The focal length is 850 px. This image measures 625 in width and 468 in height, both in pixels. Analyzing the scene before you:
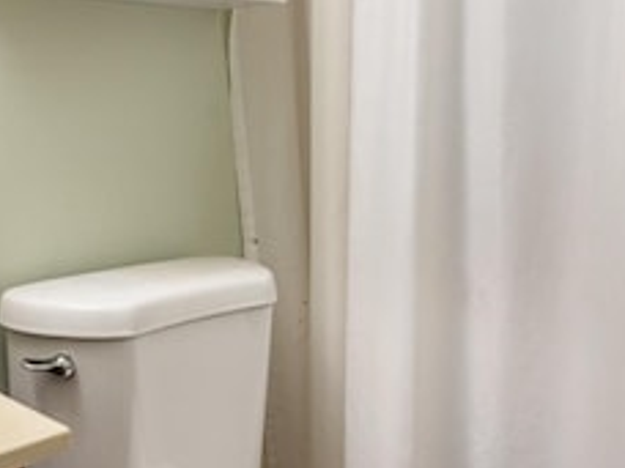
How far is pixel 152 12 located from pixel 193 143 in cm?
26

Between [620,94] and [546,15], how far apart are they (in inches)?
6.7

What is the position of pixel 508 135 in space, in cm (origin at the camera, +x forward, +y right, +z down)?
(140, 29, -16)

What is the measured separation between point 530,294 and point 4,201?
823 mm

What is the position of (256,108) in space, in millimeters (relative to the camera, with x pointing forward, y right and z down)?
(1670, -113, -249)

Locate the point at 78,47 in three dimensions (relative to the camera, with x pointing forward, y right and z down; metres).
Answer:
(1.34, -0.39, -0.31)

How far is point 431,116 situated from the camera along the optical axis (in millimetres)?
1432

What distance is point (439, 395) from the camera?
1520 millimetres

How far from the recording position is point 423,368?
1.50m

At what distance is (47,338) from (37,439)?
1.28 feet

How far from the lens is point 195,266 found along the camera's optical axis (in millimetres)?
1438

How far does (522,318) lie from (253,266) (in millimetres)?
416

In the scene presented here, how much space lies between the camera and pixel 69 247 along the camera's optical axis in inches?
54.1

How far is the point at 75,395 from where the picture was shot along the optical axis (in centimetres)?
120

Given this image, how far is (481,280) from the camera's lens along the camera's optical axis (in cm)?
145

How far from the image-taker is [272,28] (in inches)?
64.0

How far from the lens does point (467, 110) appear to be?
56.1 inches

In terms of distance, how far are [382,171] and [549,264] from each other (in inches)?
11.1
